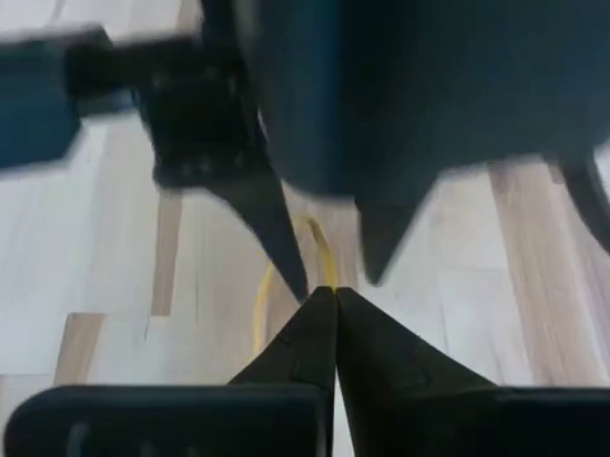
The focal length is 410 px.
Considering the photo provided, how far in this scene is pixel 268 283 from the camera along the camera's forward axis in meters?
0.20

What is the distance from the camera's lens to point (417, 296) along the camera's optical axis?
0.21 meters

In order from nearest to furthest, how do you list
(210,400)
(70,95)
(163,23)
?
1. (210,400)
2. (70,95)
3. (163,23)

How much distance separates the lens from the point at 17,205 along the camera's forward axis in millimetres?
192

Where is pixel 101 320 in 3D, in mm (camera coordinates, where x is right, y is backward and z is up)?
(-90, -179, -41)

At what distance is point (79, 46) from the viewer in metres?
0.09

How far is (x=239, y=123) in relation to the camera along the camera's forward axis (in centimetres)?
10.2

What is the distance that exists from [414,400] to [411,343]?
0.76 inches

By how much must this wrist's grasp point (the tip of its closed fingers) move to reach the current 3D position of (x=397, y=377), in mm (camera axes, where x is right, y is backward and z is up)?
(6, 48, -3)

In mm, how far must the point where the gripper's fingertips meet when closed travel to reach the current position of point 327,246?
105

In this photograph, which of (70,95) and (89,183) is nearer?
(70,95)

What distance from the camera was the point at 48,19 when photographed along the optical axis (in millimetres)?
238

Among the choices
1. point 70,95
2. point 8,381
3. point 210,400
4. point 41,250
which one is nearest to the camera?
point 210,400

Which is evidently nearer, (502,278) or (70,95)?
(70,95)

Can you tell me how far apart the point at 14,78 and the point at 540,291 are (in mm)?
246

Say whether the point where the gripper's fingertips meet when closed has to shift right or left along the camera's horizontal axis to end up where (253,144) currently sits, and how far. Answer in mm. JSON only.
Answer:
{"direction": "left", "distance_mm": 21}

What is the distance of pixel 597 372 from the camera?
21.4 cm

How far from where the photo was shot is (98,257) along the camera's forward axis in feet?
0.62

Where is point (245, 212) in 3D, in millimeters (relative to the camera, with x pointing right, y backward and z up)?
(-17, -121, 5)

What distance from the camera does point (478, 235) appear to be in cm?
23.4

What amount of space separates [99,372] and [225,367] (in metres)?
0.05

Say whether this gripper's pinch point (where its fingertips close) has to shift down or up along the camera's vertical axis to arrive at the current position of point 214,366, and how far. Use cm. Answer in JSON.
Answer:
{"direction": "down", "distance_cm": 4.2}

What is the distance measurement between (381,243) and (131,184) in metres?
0.13

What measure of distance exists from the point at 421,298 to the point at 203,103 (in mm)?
156

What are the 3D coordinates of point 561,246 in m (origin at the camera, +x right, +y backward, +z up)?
(0.148, -0.241, -0.011)

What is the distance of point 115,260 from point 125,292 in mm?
16

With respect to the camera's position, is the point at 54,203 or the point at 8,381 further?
the point at 54,203
